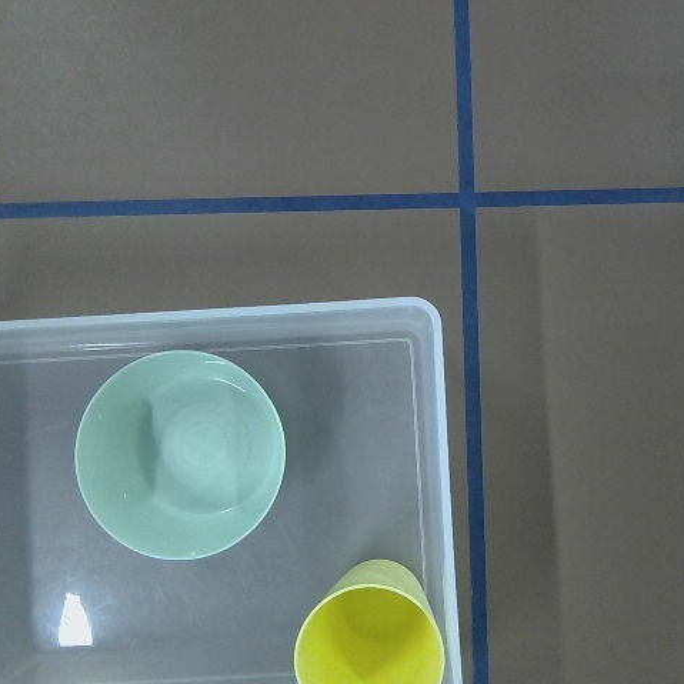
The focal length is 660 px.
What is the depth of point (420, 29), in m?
0.434
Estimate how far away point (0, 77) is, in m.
0.430
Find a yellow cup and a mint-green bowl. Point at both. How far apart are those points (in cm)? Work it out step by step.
Yellow cup: pixel (370, 646), depth ≈ 41.0 cm
Mint-green bowl: pixel (180, 453), depth ≈ 42.3 cm
Difference in the image plane ≈ 16.9 cm
Depth difference = 42.3 - 41.0 = 1.3 cm
Straight-line distance = sqrt(difference in the image plane^2 + depth difference^2) = sqrt(16.9^2 + 1.3^2) = 16.9 cm
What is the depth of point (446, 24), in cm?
43.5
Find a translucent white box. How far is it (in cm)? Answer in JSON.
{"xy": [436, 429], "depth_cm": 33.9}
